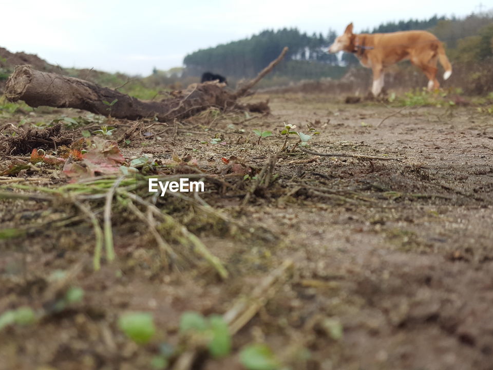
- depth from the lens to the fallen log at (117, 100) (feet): 3.9
